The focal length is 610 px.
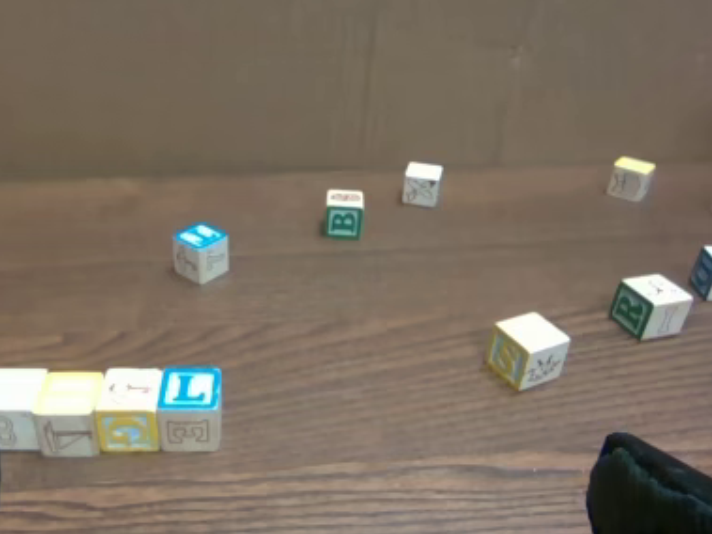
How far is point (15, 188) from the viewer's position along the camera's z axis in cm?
54.5

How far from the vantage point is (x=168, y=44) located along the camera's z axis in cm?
52.4

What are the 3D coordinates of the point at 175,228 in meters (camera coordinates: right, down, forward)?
(-0.153, -0.033, 0.501)

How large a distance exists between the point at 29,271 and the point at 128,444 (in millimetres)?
205

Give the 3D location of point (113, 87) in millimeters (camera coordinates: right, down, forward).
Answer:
(-224, -166, 535)

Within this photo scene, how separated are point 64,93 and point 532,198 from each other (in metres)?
0.447

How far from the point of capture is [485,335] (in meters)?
0.410

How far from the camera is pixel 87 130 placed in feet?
1.813

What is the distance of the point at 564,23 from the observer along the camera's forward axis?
23.02 inches

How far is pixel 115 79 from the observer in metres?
0.532

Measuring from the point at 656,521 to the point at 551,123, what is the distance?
1.985 ft

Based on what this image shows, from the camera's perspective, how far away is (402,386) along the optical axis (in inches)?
14.18

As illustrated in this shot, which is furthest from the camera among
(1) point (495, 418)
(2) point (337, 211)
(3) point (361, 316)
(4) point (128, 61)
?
(4) point (128, 61)

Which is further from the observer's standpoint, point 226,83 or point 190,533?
point 226,83

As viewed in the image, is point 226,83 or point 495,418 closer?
point 495,418

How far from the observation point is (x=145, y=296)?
1.357 feet

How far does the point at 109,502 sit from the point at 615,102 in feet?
1.936

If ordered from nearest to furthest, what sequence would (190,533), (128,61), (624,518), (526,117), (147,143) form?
(624,518) → (190,533) → (128,61) → (147,143) → (526,117)

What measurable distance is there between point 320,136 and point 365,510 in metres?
0.399

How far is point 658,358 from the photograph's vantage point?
1.327 ft

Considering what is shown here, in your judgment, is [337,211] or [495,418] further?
[337,211]

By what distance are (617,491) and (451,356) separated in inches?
11.66

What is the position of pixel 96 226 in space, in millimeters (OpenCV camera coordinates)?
(-221, -34, 494)
